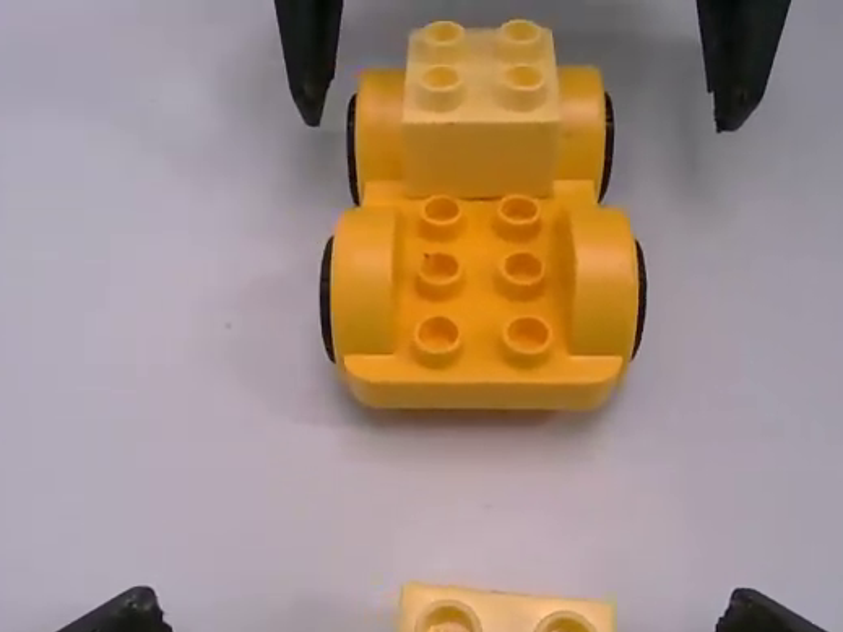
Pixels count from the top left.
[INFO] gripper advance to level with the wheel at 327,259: 49 mm
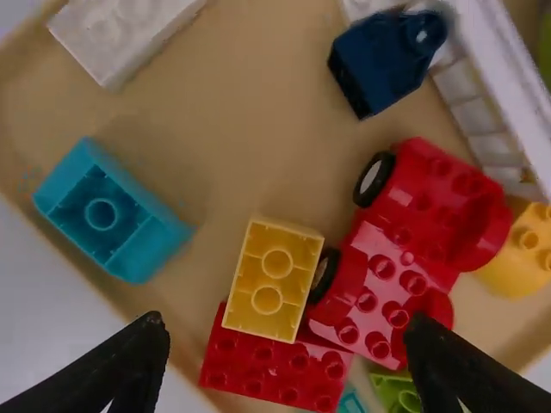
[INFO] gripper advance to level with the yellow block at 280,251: 49 mm
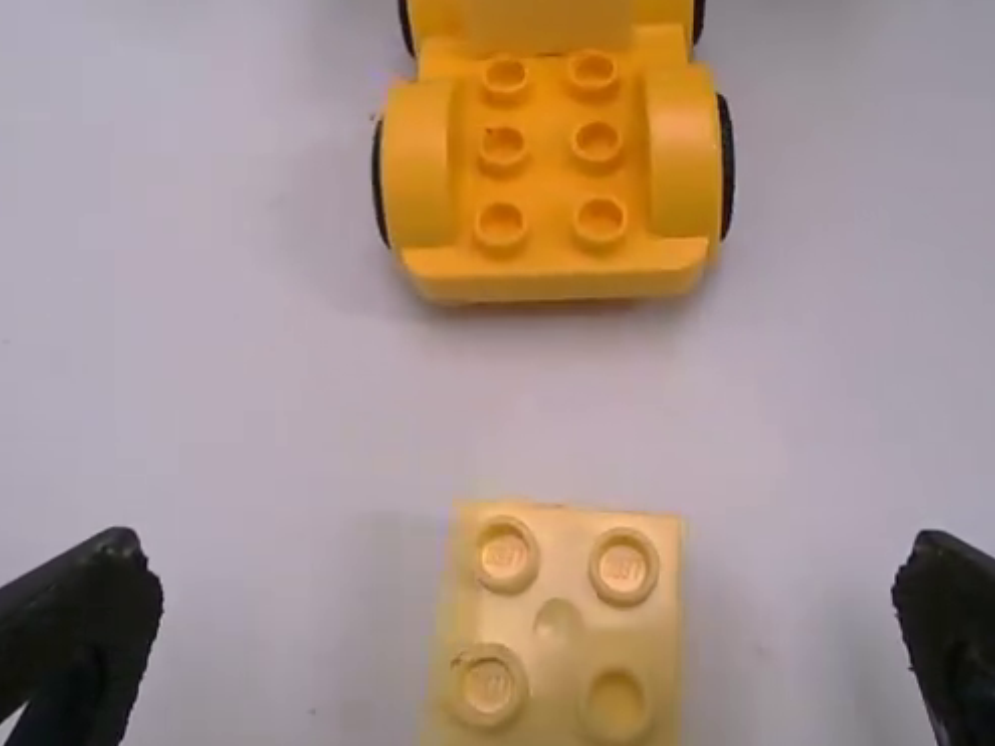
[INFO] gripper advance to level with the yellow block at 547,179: 60 mm
